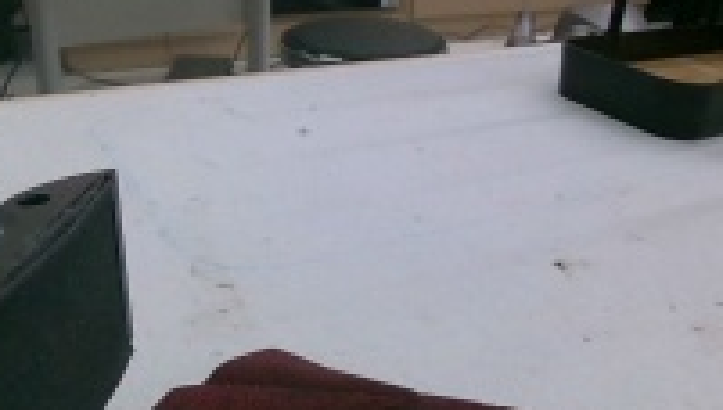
Need depth of point 508,235 from the camera.
approx. 0.292 m

how far is point 34,365 from point 465,16 in real life
approx. 3.187 m

For this image, determine the depth of point 465,16.
approx. 3.132 m

Find the distance between point 34,365 and the camera.
approx. 0.075 m

Is point 30,393 less than 0.05 m out from the lens?
no

How far does the camera sit from point 210,300?
approx. 0.244 m

What's the distance from my viewpoint to point 555,300?
approx. 0.253 m

What depth does the camera see point 530,62 at?
approx. 0.512 m

